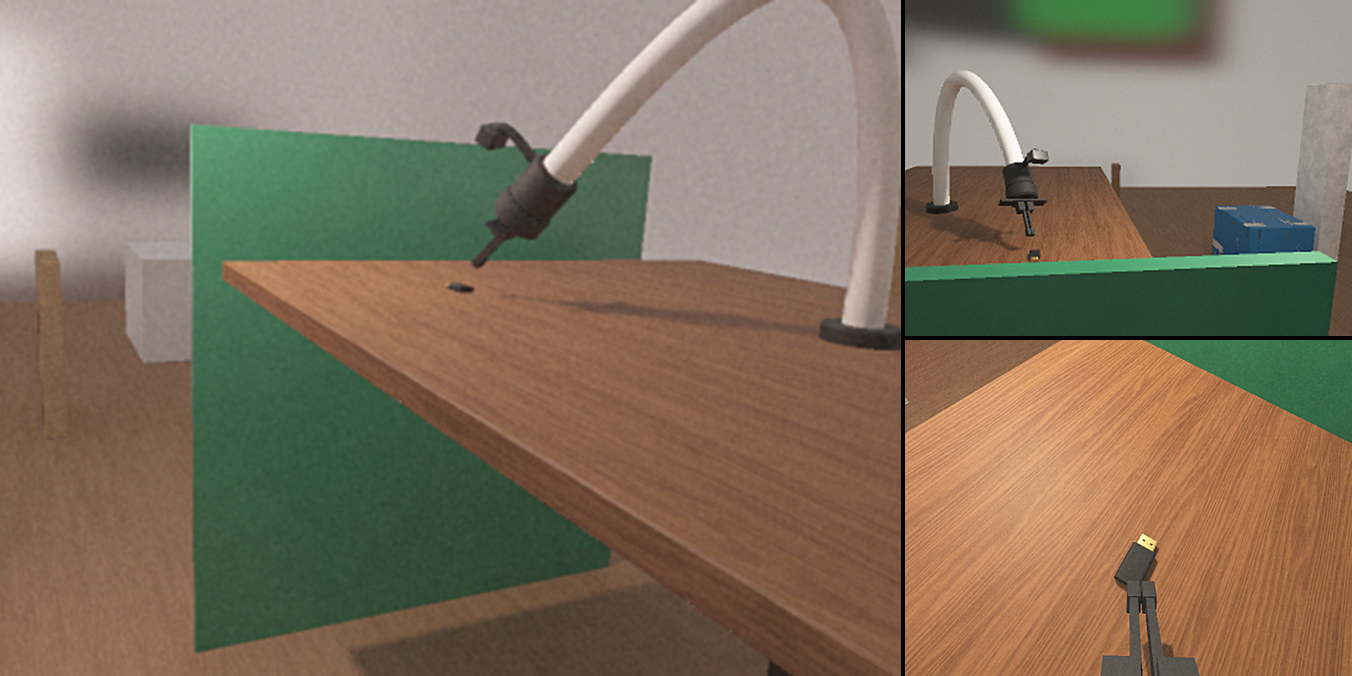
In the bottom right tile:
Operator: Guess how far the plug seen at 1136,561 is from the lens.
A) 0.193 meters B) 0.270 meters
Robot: A
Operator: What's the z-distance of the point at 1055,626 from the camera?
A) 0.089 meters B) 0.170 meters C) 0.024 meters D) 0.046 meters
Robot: B
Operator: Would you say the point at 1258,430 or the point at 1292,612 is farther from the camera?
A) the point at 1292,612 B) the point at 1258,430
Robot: B
